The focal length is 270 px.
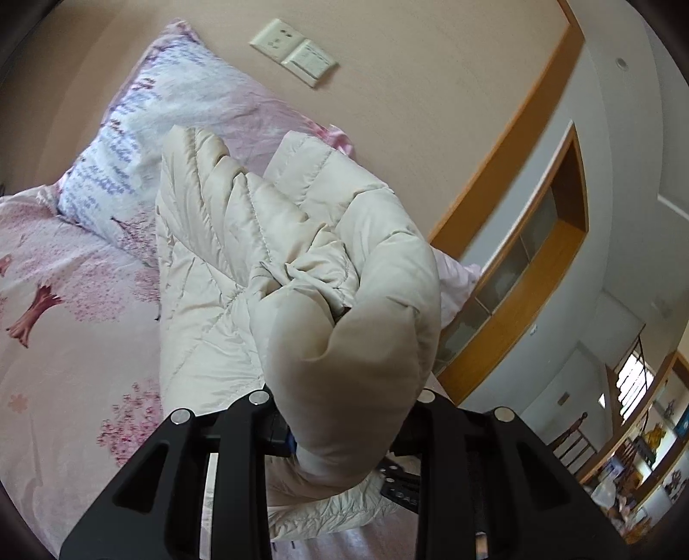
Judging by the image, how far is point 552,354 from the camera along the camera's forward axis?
1.803 m

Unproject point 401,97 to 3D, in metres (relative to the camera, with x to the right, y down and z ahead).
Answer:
(0.138, -0.428, 0.497)

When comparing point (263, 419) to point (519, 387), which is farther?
point (519, 387)

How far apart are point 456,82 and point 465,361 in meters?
1.686

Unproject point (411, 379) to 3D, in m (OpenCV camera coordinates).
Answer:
(0.018, 0.026, 0.064)

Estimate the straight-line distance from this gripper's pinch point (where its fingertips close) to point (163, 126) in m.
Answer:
0.423

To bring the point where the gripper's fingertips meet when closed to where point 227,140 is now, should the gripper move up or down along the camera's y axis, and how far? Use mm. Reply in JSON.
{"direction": "up", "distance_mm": 260}

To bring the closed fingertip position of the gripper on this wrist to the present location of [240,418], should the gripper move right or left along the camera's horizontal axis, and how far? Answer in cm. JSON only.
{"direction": "left", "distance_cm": 3.0}

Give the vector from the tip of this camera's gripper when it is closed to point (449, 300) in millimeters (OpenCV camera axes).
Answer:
(257, 10, 468)

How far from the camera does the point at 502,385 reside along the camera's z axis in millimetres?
1662

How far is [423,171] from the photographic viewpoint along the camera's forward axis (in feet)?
1.992

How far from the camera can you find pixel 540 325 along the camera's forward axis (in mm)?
1400

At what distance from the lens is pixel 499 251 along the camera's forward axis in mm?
849

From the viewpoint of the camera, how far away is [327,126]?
0.481m

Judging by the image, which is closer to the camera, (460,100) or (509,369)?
(460,100)

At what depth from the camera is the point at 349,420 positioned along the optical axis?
60 mm

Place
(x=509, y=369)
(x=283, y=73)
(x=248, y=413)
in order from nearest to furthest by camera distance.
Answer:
(x=248, y=413) < (x=283, y=73) < (x=509, y=369)

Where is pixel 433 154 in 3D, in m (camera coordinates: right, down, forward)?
(0.231, -0.325, 0.592)

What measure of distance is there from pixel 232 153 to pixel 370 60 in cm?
37.4

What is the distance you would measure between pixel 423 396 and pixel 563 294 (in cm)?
196.0

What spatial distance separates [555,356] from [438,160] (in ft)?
8.028

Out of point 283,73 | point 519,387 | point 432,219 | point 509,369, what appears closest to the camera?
point 283,73

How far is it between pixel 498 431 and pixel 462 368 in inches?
73.72

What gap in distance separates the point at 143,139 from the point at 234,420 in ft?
1.439

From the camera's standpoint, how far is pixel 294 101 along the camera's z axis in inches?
17.06

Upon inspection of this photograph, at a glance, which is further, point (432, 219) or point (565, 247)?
point (565, 247)

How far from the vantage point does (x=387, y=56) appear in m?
0.432
